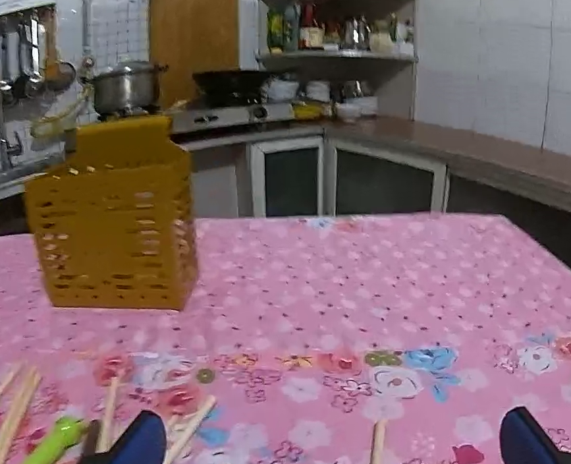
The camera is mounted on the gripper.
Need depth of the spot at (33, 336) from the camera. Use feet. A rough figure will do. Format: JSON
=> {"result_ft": 1}
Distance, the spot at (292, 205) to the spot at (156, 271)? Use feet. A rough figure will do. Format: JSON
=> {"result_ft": 4}
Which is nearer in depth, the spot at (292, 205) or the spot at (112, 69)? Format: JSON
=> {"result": "spot at (112, 69)"}
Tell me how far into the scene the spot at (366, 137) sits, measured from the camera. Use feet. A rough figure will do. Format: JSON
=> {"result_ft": 4}
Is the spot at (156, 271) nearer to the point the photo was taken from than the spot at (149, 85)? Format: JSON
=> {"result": true}
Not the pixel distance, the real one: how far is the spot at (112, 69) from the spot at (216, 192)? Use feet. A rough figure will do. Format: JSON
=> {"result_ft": 2}
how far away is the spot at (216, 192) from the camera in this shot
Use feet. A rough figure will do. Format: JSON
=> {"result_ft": 5}
